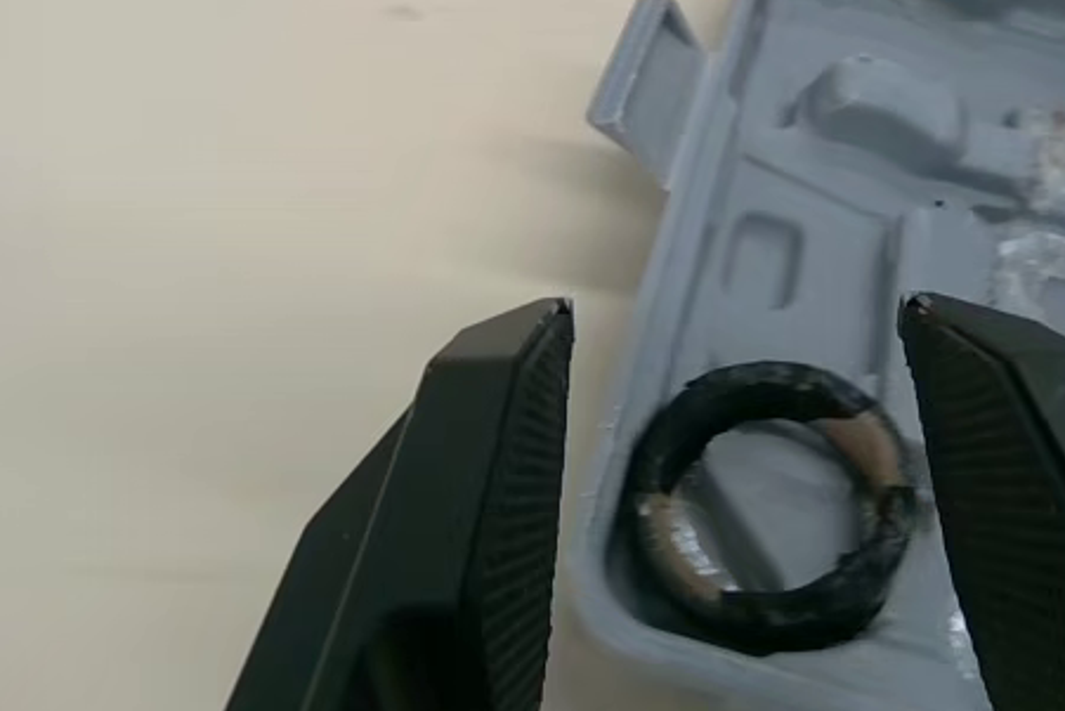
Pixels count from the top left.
- The black tape roll is the destination. Which way should the tool case at (1014, 119) be pushed: left or right?
= left
- Would the black tape roll be too wide for fingers opened to 30 mm? True or false?
= True.
- What is the depth of the black tape roll relative to the tool case at (1014, 119), as seen from the camera: closer or farther?
= closer
- Relative to the photo, should the tool case at (1014, 119) be pushed down or up so it arrives at the black tape roll?
= down
